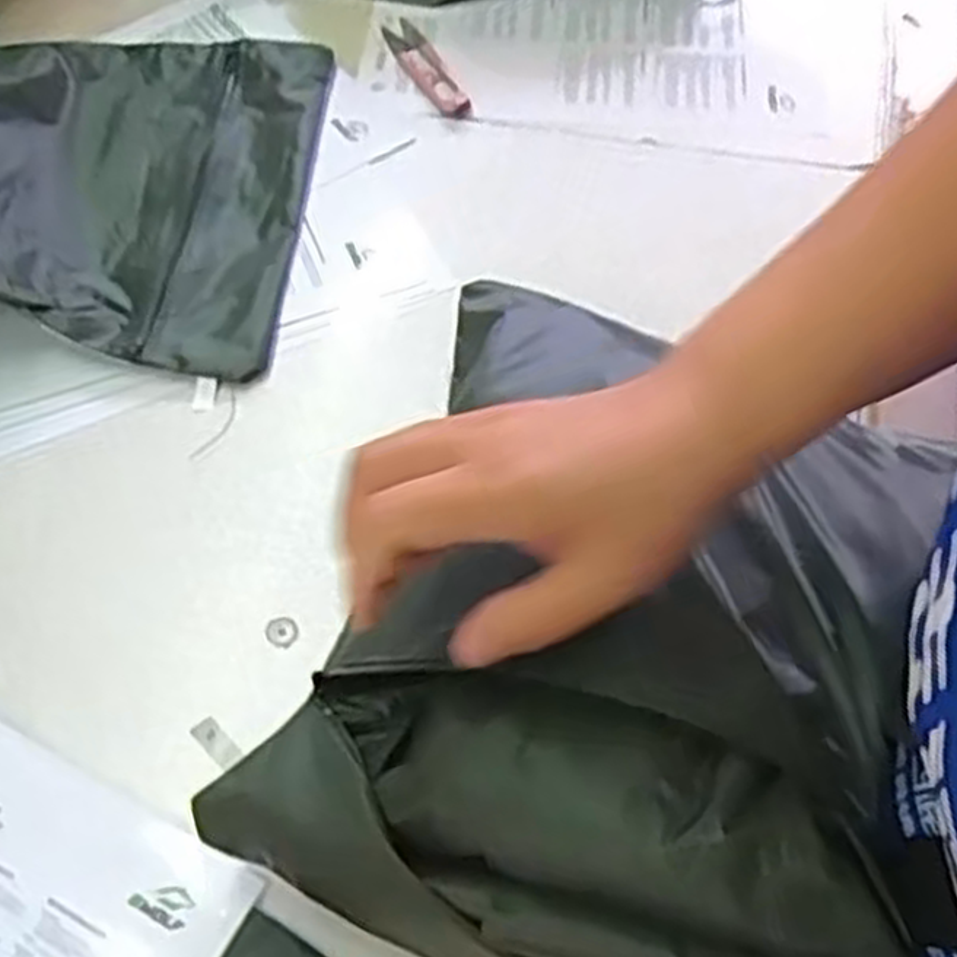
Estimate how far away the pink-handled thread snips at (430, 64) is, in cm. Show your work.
Opposite edges: (390, 20), (460, 122)
Physical size: about 7.6 cm
Apparent size = sqrt((460 - 390)^2 + (122 - 20)^2) = 124 px
Focal length: about 1100 px
Depth = focal length * physical size / apparent size = 1100 * 7.6 / 124 = 67.4 cm
